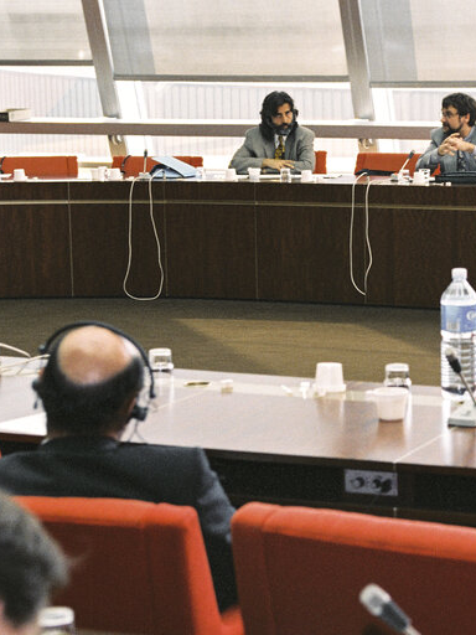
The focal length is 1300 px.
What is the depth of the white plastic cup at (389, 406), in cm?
332.6
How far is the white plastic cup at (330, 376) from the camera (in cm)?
368.6
